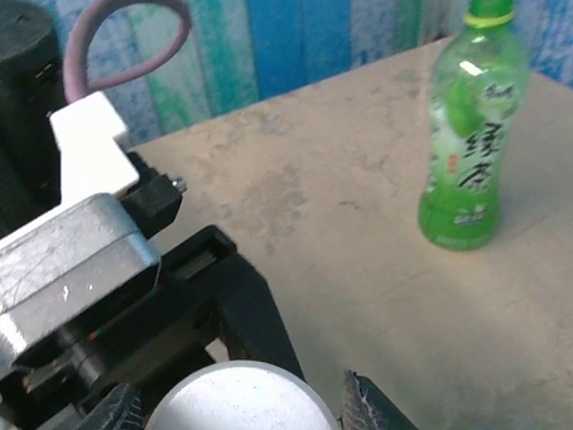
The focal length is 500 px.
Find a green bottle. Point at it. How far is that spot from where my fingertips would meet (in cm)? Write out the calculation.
Where the fingertips would meet: at (242, 406), depth ≈ 9.6 cm
Green bottle: at (480, 76), depth ≈ 33.9 cm
Ahead = object depth − fingertip depth = 33.9 − 9.6 = 24.3 cm
Right of the fingertips ≈ 16.8 cm
Down from the fingertips ≈ -14.4 cm
Total distance = √(ahead² + right² + down²) = √(24.3² + 16.8² + (-14.4)²) = 32.9 cm
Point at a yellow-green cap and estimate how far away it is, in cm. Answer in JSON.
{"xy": [491, 8], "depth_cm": 32.3}
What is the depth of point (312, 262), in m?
0.473
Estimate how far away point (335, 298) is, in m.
0.440
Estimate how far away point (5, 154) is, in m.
0.181
